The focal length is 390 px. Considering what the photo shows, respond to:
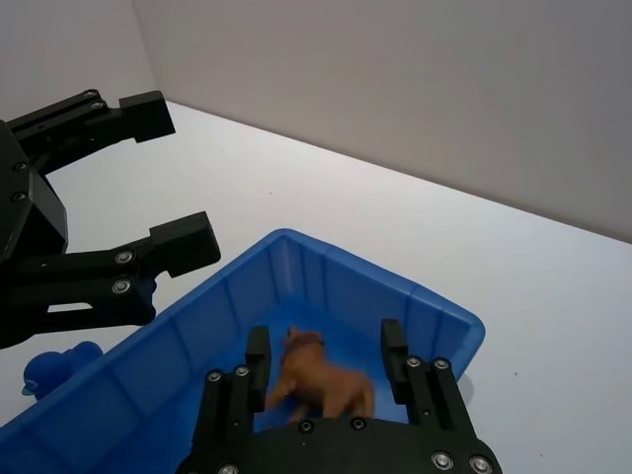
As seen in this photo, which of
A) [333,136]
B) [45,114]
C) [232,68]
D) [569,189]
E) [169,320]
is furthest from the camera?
[232,68]

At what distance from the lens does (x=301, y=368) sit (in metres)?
0.26

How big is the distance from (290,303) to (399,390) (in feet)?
0.70

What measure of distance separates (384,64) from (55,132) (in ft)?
1.33

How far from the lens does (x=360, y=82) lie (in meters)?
0.51

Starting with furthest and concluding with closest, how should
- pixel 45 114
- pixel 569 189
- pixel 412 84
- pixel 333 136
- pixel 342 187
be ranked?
pixel 333 136, pixel 342 187, pixel 412 84, pixel 569 189, pixel 45 114

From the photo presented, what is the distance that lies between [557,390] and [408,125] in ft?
1.11

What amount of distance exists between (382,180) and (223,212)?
0.690 ft

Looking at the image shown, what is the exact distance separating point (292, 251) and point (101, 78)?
604 mm

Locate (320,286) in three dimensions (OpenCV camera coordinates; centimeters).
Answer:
(0.5, 4.2, 32.9)

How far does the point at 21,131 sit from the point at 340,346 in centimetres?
25.0

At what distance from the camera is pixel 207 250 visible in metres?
0.13

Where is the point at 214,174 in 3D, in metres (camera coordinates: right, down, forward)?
(-0.142, -0.090, 0.554)

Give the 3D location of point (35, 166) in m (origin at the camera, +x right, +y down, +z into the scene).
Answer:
(-0.110, -0.028, 0.151)

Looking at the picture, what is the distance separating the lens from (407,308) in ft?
0.90

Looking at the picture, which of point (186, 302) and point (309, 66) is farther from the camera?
point (309, 66)

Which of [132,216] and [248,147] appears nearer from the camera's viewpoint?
[132,216]

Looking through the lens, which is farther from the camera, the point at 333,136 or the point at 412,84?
the point at 333,136

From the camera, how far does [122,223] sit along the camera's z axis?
1.559ft

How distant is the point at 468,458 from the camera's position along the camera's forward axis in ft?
0.33

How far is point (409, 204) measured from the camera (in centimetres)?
47.1

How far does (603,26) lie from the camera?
33.3cm

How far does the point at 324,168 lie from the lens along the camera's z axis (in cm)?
54.9
